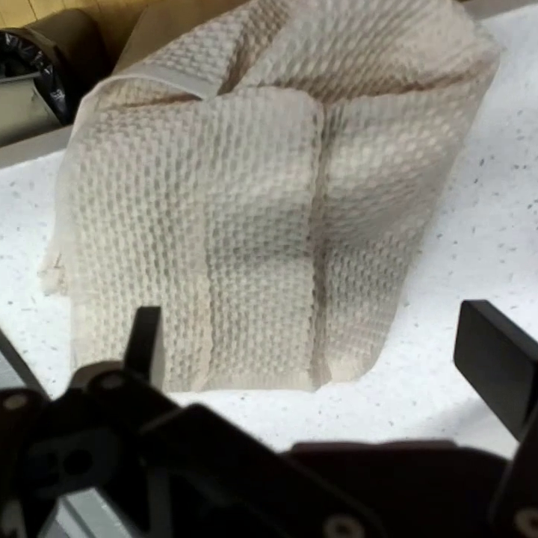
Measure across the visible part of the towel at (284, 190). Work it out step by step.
Real span ≈ 14.8 cm
Edges: (77, 121), (420, 236)
Span in the image = √((420 − 77)² + (236 − 121)²) = 362 px
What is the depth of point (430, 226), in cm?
25.8
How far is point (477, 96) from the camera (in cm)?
19.4
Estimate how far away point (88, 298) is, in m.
0.23
